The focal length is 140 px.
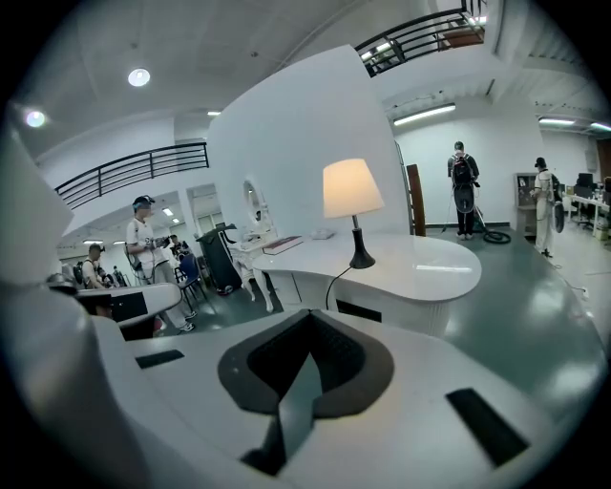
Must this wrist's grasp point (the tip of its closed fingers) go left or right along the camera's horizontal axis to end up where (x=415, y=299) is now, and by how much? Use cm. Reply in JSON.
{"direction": "right", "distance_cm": 25.2}

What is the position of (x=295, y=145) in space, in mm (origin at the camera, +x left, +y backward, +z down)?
(121, -1072, -784)

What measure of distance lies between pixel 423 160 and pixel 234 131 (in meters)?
3.424

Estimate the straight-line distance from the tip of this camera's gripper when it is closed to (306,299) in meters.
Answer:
0.793

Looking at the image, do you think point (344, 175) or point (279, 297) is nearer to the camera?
point (344, 175)

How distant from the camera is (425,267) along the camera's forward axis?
371 mm

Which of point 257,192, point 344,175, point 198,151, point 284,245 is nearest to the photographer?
point 344,175

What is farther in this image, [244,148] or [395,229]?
[244,148]

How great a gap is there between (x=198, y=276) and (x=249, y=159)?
6.594ft

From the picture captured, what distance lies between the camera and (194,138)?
3.253 metres

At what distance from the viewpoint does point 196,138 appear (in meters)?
3.287

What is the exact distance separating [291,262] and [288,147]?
0.998m

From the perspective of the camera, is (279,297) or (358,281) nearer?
(358,281)

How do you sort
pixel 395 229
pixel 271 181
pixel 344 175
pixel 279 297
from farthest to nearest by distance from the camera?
1. pixel 271 181
2. pixel 279 297
3. pixel 395 229
4. pixel 344 175

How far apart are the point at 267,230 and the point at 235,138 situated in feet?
4.929

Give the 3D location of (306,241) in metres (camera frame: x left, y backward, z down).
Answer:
(0.025, -1.145, 0.009)

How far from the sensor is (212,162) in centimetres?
289.9

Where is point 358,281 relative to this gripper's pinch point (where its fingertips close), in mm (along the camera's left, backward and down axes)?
(-156, -317, 74)

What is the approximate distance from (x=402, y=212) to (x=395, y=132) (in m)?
2.943

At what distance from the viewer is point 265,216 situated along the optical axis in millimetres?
1699

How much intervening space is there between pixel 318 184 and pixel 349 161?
0.694m

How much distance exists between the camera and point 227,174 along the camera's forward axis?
2.265m

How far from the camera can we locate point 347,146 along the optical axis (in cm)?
80.9

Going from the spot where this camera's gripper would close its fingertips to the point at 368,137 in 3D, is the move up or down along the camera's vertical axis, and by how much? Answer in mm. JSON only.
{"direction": "up", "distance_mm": 659}

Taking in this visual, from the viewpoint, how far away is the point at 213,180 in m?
3.283

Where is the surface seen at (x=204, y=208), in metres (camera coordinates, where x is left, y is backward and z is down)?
(3.030, -3.573, -0.903)

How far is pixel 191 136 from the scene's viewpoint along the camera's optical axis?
125.01 inches
